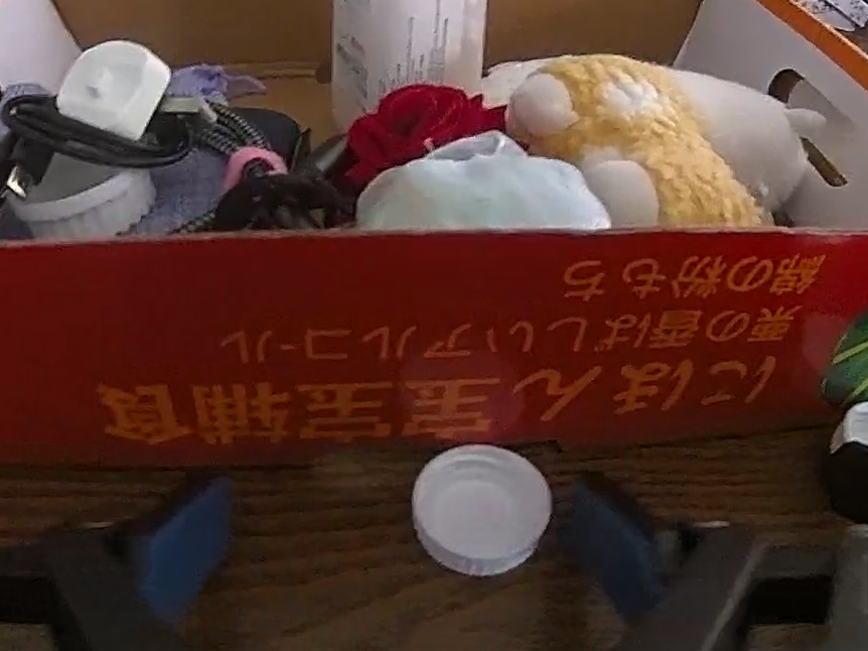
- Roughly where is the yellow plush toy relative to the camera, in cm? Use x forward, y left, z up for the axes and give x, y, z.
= [19.0, -7.2, 4.1]
